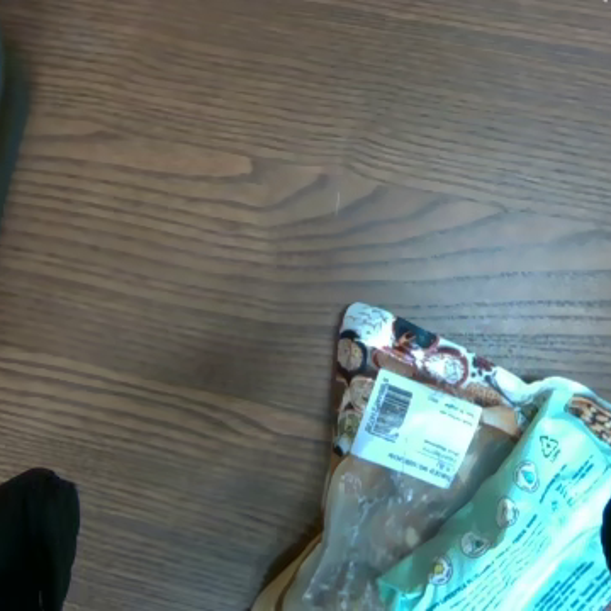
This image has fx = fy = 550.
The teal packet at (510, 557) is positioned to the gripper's right.
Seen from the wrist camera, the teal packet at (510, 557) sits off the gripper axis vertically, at 115 millimeters down.
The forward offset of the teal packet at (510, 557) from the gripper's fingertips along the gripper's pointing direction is 84 millimeters.
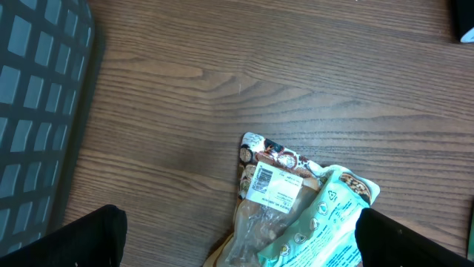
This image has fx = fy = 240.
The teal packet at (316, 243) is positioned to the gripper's right.
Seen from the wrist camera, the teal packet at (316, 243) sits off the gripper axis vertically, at 116 millimeters down.
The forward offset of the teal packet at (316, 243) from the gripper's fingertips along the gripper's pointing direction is 84 millimeters.
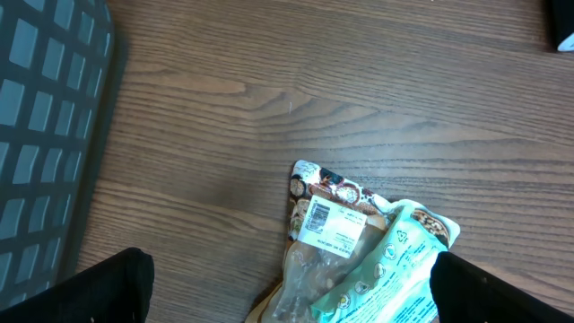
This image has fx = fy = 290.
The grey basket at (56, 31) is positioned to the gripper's left.
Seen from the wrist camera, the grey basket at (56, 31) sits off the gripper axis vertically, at 66 millimeters up.
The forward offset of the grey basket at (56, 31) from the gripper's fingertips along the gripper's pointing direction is 136 millimeters.
